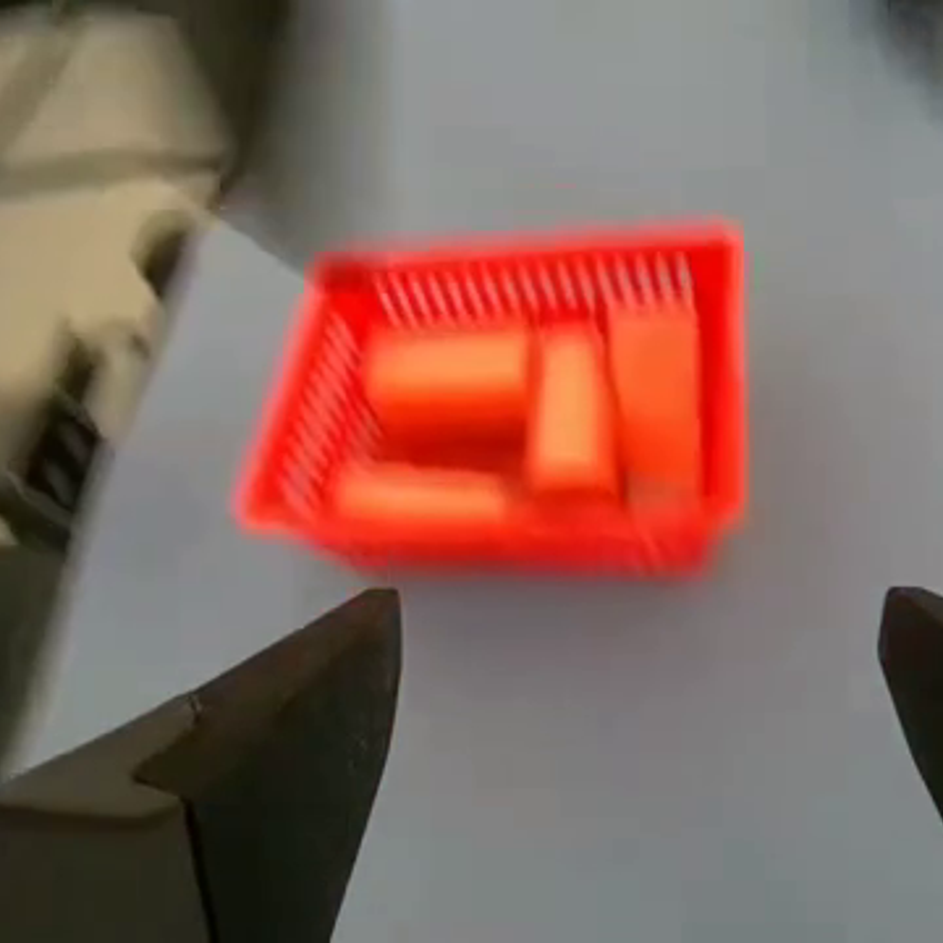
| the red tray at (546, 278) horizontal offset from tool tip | left by 1.5 cm |
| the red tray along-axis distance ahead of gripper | 19.9 cm |
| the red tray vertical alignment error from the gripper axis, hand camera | up by 1.7 cm |
